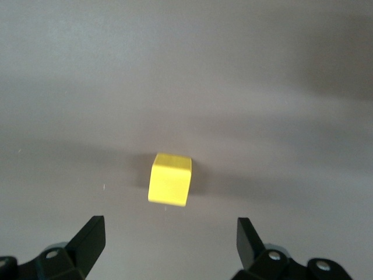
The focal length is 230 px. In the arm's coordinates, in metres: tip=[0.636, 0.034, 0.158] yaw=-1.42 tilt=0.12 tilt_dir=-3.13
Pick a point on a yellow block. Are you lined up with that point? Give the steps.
Yellow block: pixel (170, 179)
Where the gripper would land: (180, 163)
Offset right in the image: about -0.011 m
Offset up in the image: about -0.015 m
Image right, in the arm's axes = (cos(yaw), sin(yaw)) = (cos(-1.42), sin(-1.42)) = (0.150, -0.989)
Image up, in the arm's axes = (-sin(yaw), cos(yaw)) = (0.989, 0.150)
Move = offset right * image right + offset up * image up = -0.011 * (0.150, -0.989) + (-0.015) * (0.989, 0.150) = (-0.016, 0.009) m
Target = tip + move = (0.636, 0.034) + (-0.016, 0.009) = (0.620, 0.043) m
Distance to move = sqrt((-0.016)^2 + 0.009^2) = 0.018 m
Lined up (within 0.02 m)? 0.018 < 0.02, so yes
